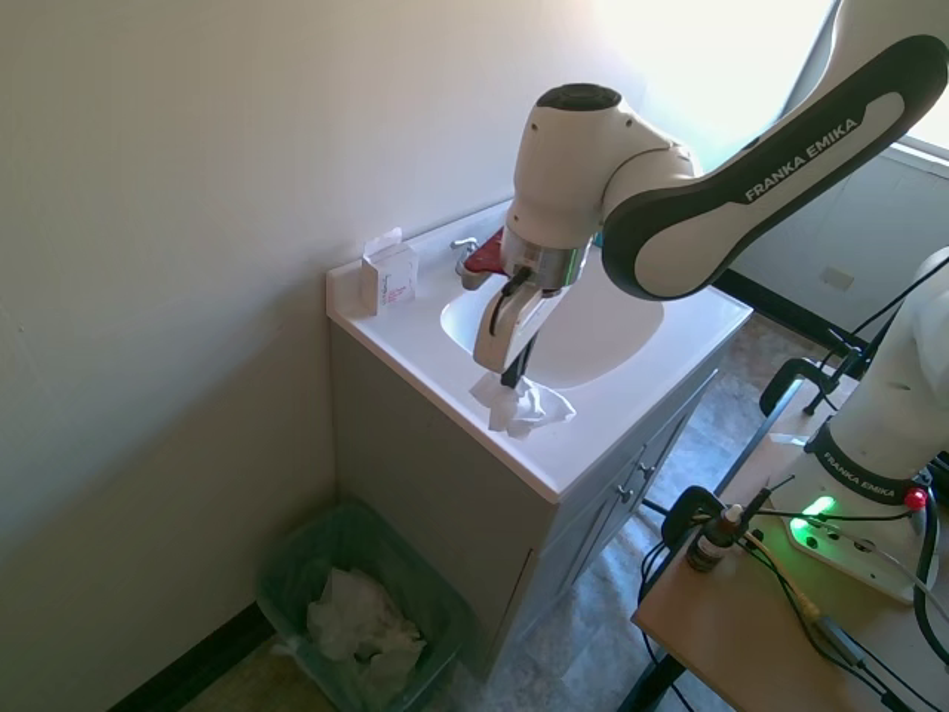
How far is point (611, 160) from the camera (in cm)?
51.1
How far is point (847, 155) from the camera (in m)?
0.417
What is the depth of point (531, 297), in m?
0.578
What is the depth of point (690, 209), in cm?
43.6
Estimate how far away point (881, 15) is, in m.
0.399
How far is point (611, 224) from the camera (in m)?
0.478
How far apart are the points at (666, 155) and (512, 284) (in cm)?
17.4
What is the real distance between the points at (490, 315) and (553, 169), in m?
0.139
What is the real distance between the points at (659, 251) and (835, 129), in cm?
13.9
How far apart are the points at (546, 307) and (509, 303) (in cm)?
10.4
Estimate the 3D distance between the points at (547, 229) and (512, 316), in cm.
8.7
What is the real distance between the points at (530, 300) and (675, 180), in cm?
17.5
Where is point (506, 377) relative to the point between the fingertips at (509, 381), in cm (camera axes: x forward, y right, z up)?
-1.7, -0.5, 0.6
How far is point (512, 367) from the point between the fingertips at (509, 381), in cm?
4.2
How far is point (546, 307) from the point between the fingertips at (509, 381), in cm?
12.0
